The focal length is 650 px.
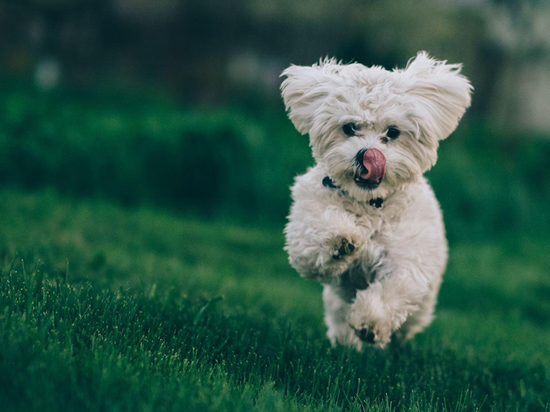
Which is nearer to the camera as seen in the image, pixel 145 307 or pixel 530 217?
pixel 145 307

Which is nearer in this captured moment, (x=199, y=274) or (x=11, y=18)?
(x=199, y=274)

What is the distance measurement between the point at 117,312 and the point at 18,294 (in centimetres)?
45

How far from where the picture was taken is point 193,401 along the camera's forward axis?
87.1 inches

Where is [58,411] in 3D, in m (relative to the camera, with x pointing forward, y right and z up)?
(2.01, -0.68, -0.64)

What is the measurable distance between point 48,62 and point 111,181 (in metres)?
6.09

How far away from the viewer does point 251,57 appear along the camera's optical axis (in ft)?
54.4

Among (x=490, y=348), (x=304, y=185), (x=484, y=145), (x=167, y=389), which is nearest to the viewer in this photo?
(x=167, y=389)

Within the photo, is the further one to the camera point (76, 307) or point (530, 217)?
point (530, 217)

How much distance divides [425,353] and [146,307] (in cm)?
169

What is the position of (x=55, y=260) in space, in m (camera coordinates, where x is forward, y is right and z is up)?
(4.89, -1.67, -0.41)

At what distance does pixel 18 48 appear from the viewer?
1309 cm

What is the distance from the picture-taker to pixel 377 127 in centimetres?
324

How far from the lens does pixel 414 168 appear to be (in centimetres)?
326

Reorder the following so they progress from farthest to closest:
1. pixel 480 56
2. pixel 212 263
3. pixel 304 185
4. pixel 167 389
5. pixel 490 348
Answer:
pixel 480 56 > pixel 212 263 > pixel 490 348 > pixel 304 185 > pixel 167 389

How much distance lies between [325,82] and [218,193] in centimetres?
617

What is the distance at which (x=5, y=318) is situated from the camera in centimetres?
249

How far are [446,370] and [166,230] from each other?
4652mm

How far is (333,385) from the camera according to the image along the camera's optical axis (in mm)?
2860

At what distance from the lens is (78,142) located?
879 cm

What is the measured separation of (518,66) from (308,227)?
65.1 ft

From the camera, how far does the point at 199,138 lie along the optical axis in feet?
31.2

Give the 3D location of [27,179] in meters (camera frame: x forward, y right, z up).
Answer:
(8.47, -3.27, 0.35)
